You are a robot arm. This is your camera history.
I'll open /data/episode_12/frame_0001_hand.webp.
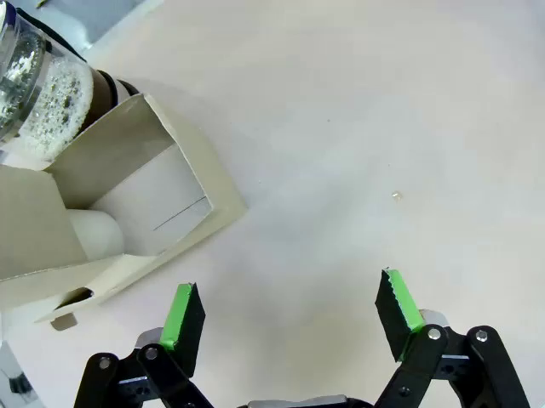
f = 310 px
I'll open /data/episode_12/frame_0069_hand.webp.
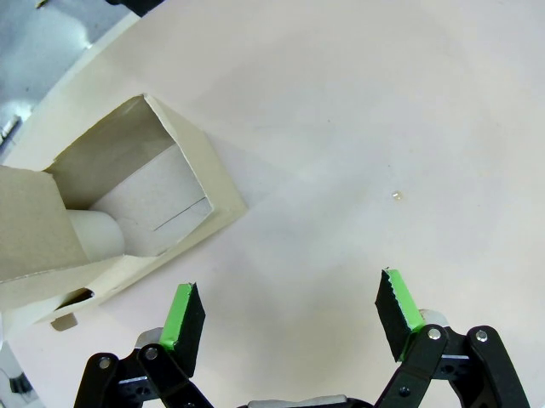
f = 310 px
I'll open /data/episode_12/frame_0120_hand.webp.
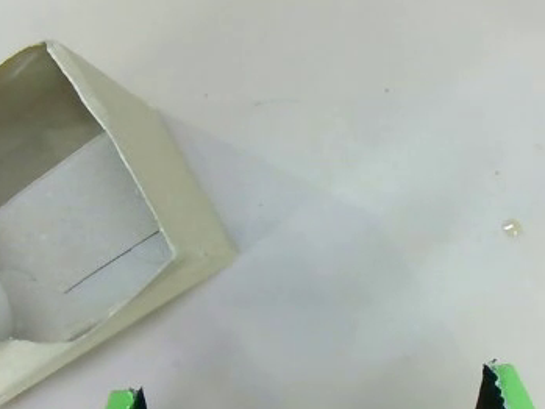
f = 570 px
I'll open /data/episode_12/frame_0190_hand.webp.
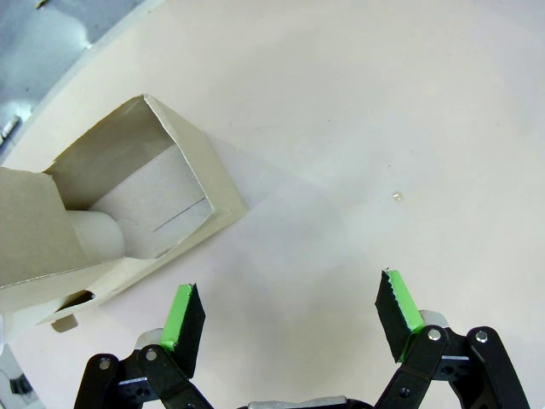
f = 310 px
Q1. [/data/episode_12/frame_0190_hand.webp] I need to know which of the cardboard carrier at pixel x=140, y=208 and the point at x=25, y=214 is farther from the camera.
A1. the cardboard carrier at pixel x=140, y=208

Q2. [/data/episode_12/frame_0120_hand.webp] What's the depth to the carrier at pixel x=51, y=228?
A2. 261 mm

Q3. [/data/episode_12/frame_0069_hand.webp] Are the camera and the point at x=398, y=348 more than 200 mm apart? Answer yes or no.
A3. no

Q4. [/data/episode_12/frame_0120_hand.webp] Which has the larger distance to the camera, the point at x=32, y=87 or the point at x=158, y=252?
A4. the point at x=158, y=252

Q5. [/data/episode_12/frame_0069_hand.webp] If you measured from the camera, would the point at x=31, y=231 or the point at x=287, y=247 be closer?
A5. the point at x=31, y=231

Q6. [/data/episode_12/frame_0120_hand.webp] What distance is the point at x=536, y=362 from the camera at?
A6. 218 mm

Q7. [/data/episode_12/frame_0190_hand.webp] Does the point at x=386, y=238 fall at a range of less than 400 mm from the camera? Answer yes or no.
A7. yes

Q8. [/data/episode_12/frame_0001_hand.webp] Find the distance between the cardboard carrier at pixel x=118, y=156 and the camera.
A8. 220 mm

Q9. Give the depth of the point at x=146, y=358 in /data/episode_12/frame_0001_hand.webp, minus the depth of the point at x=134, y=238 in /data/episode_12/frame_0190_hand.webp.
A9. -172 mm

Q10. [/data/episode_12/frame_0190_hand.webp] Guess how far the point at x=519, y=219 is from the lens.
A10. 211 mm

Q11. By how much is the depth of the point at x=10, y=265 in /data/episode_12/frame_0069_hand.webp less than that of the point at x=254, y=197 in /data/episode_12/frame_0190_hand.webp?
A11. 148 mm

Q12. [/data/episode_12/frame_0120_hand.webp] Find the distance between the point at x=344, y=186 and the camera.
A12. 241 mm

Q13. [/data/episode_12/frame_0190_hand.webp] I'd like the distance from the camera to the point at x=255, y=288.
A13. 242 mm

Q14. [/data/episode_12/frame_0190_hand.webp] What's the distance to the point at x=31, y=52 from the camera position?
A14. 1491 mm

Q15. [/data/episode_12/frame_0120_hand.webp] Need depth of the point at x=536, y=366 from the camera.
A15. 217 mm

